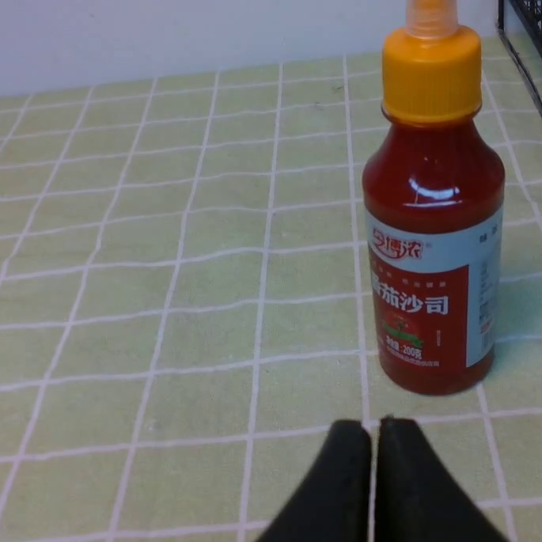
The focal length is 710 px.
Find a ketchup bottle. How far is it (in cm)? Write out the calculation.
Location: (433, 179)
Edge pixels: (364, 197), (502, 197)
Size in pixels = 502 − 364 = 138 px
Actual size ≈ 4.7 cm
Distance = focal length × actual size ÷ size in pixels = 710 × 4.7 ÷ 138 = 24.2 cm
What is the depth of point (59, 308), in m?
0.359
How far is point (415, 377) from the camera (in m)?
0.289
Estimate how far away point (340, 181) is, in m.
0.422
